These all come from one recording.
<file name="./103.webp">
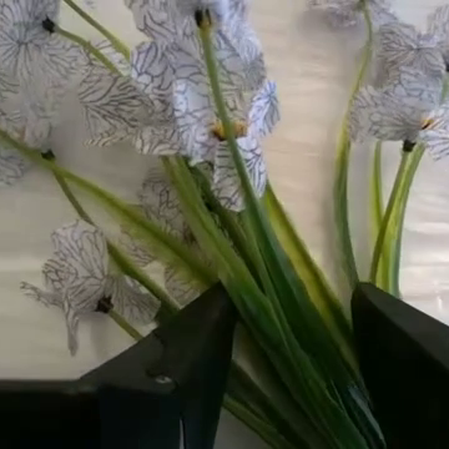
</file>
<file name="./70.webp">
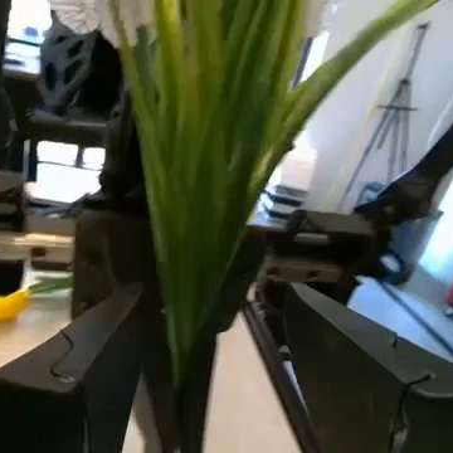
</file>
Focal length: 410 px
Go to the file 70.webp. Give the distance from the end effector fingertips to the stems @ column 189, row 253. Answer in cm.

1.7 cm

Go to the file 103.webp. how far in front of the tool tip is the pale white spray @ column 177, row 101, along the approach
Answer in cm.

0.9 cm

